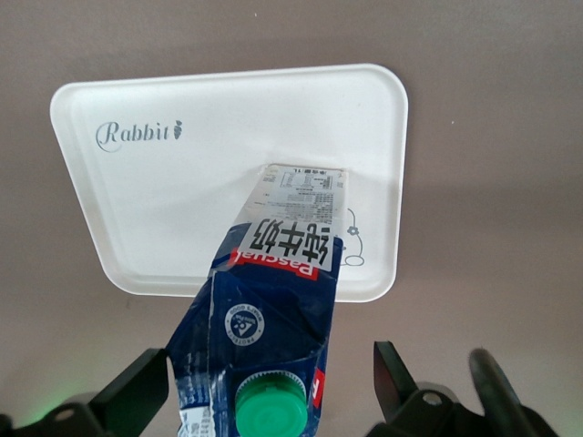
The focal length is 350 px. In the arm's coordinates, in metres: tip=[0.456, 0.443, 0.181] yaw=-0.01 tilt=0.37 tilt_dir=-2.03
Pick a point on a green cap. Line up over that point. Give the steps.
Green cap: at (265, 411)
Going straight down, the gripper lands at: (312, 201)
Error right in the image ≈ 0.008 m, after correcting for the viewing angle (in raw pixels, the point is left of the landing spot)
Error up in the image ≈ 0.013 m, after correcting for the viewing angle (in raw pixels, the point is below the landing spot)
Image right, in the arm's axes = (cos(yaw), sin(yaw)) = (cos(-0.01), sin(-0.01)) = (1.000, -0.010)
Image up, in the arm's axes = (-sin(yaw), cos(yaw)) = (0.010, 1.000)
Move = error right × image right + error up × image up = 0.008 × (1.000, -0.010) + 0.013 × (0.010, 1.000) = (0.008, 0.013) m
Target = tip + move = (0.456, 0.443) + (0.008, 0.013) = (0.464, 0.456) m
Distance to move = √(0.008² + 0.013²) = 0.015 m
Lined up already (within 0.02 m)? 0.015 < 0.02, so yes
